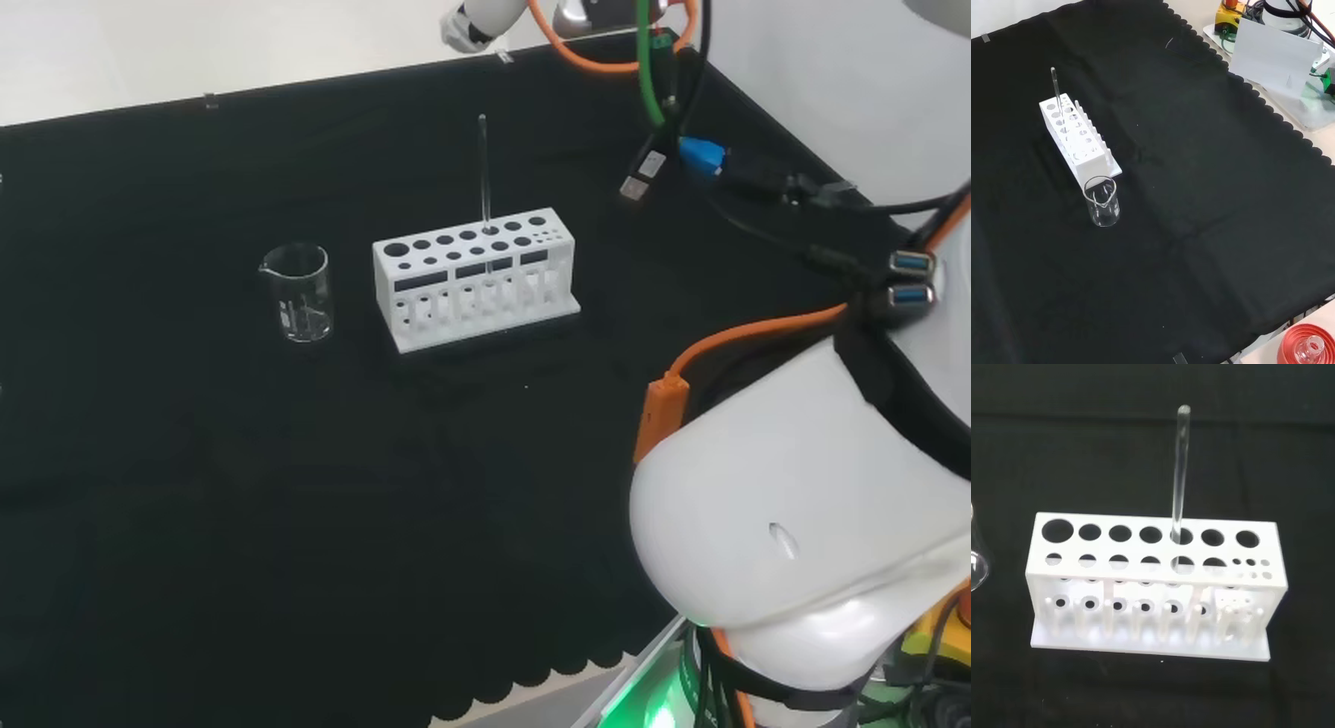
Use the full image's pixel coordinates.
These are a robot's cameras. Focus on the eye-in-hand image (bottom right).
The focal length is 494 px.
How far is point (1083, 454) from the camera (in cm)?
65.3
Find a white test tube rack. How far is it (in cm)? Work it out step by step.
Location: (1155, 582)
Edges: (1027, 581), (1285, 592)
Apparent size = sqrt((1285 - 1027)**2 + (592 - 581)**2) = 258 px
Actual size ~ 22.7 cm
Depth = focal length * actual size / apparent size = 494 * 22.7 / 258 = 43.5 cm
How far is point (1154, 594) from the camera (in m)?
0.510
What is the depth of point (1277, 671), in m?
0.472
